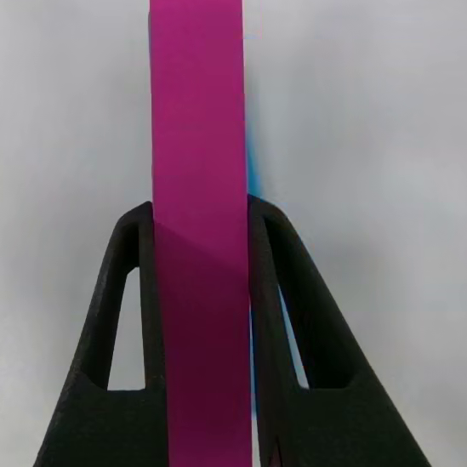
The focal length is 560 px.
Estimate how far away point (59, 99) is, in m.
0.19
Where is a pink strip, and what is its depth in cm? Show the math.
Pixel: (198, 101)
Endpoints: (152, 209), (247, 207)
Apparent size = √((247 − 152)² + (209 − 207)²) = 95 px
Physical size ≈ 2.1 cm
Distance from the camera = focal length × physical size / apparent size = 560 × 2.1 / 95 = 12.4 cm
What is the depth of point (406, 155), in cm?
19.1
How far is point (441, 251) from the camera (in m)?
0.19
